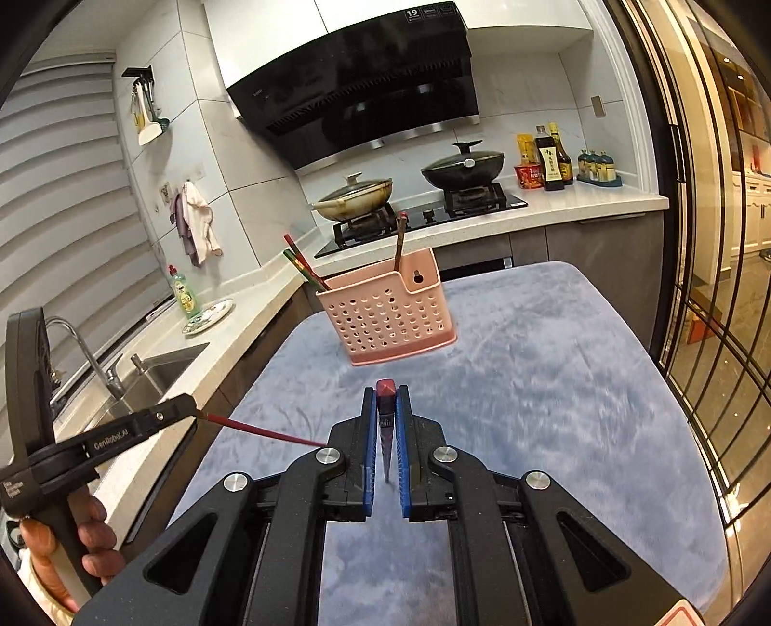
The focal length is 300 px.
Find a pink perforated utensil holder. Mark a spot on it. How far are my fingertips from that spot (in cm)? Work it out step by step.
Where the fingertips would meet: at (390, 405), depth ≈ 12.9 cm
Pink perforated utensil holder: at (384, 314), depth ≈ 45.3 cm
Forward = object depth - fingertip depth = 45.3 - 12.9 = 32.4 cm
Right of the fingertips ≈ -0.6 cm
Down from the fingertips ≈ -5.1 cm
Straight-line distance = √(forward² + right² + down²) = √(32.4² + (-0.6)² + (-5.1)²) = 32.8 cm
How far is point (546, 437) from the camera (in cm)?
26.7
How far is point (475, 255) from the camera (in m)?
0.864
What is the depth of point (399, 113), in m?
1.037
